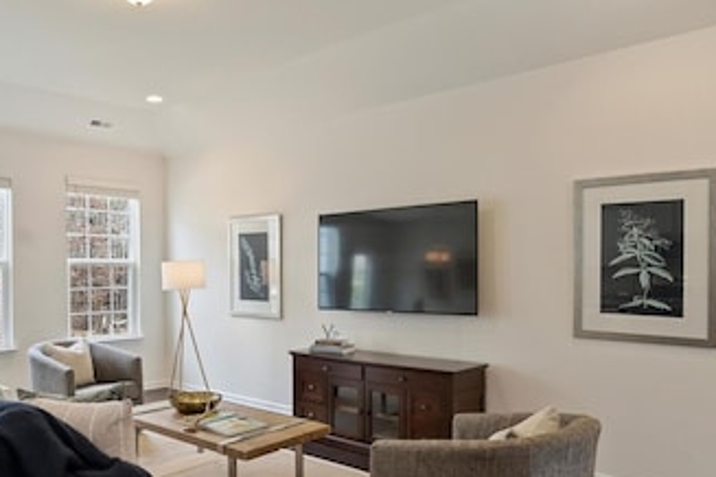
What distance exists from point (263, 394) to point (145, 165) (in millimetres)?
2904

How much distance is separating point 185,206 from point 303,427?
3900 mm

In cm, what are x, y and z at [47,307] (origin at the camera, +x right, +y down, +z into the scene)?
(-311, 69, 575)

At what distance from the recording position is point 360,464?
14.0 feet

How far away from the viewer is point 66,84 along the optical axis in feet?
15.5

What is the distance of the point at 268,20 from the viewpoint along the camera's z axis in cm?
378

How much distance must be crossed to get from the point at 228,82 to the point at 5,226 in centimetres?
264

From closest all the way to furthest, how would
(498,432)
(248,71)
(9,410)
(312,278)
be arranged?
1. (9,410)
2. (498,432)
3. (248,71)
4. (312,278)

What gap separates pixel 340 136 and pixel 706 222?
2755 millimetres

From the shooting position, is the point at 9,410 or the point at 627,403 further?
the point at 627,403

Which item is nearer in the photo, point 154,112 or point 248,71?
point 248,71

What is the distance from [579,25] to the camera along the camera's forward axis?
3.91 m

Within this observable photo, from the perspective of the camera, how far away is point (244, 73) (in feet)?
15.6

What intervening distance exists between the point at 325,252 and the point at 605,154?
2274mm

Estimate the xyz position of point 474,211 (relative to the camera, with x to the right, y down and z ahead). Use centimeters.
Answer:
(78, -18, 453)

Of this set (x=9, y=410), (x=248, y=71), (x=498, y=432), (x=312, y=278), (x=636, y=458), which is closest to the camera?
(x=9, y=410)

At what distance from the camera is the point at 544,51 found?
4.20 meters

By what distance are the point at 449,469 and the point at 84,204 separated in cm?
518

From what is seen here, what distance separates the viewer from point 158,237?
6.84 meters

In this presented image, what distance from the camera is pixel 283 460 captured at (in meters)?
4.27

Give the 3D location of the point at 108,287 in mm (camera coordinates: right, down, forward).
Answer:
(-2748, 543, 6419)

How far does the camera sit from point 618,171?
4081 millimetres

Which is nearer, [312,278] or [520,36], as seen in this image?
[520,36]
